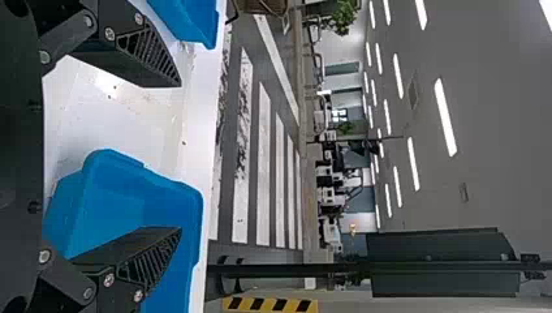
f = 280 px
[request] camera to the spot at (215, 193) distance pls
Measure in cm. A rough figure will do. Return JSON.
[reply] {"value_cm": 241}
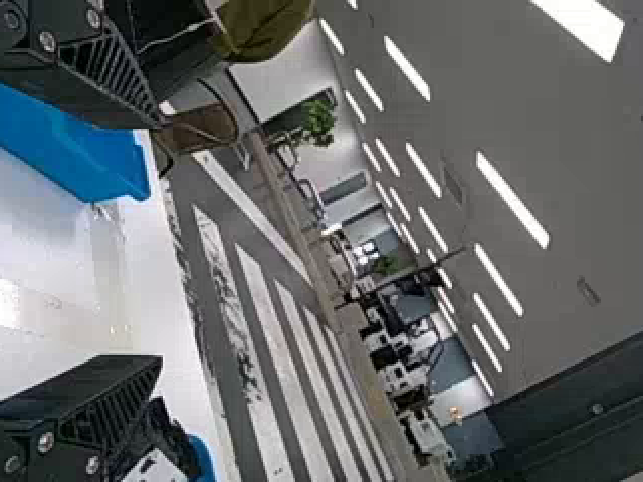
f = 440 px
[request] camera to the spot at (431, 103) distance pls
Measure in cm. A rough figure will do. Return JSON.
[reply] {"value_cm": 556}
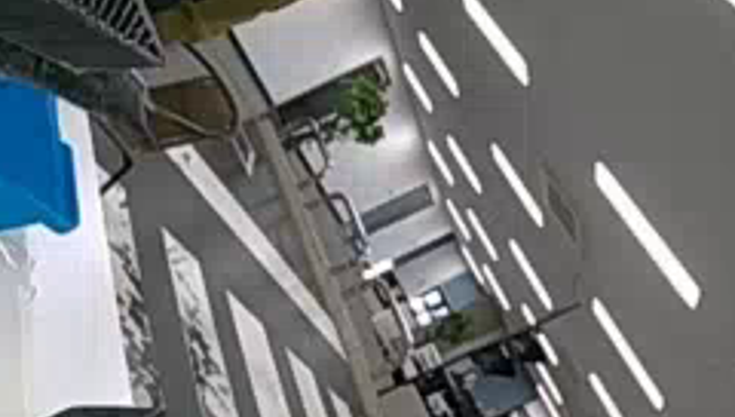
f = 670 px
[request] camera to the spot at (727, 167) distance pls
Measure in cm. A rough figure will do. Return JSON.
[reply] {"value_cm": 325}
